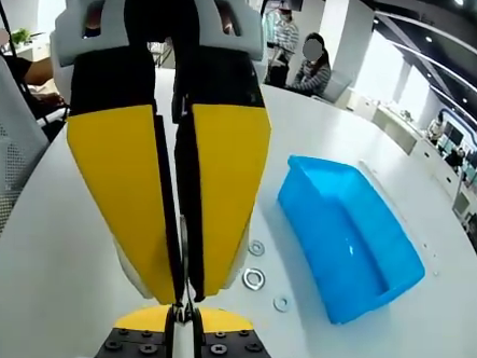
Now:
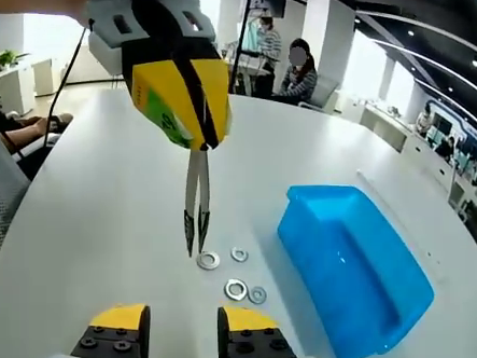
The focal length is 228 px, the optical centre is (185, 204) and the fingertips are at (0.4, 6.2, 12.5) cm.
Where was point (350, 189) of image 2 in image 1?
[349, 167]
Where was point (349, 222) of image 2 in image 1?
[347, 201]
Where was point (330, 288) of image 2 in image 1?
[324, 252]
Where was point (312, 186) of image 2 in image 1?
[312, 158]
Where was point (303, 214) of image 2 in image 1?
[302, 182]
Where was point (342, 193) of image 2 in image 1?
[341, 170]
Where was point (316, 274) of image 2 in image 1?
[311, 238]
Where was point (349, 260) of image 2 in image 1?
[344, 232]
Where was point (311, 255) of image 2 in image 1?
[308, 220]
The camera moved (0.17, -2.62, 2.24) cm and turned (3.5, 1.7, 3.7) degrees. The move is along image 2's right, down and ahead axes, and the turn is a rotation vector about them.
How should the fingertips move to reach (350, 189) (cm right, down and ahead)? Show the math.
Match in image 1: (349, 167)
Lens distortion: too large to triangulate
Depth ≈ 21.5 cm
Right of the camera ≈ 19.3 cm
Down from the camera ≈ -1.8 cm
From the fingertips = (right, down, depth) - fingertips = (19.3, -1.8, 21.5) - (0.4, 6.2, 12.5) = (18.9, -8.0, 9.0) cm
Between the fingers? no
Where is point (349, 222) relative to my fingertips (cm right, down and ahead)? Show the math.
Match in image 1: (347, 201)
Lens distortion: too large to triangulate
Depth ≈ 22.7 cm
Right of the camera ≈ 20.1 cm
Down from the camera ≈ 2.2 cm
From the fingertips = (right, down, depth) - fingertips = (20.1, 2.2, 22.7) - (0.4, 6.2, 12.5) = (19.7, -4.0, 10.2) cm
Between the fingers? no
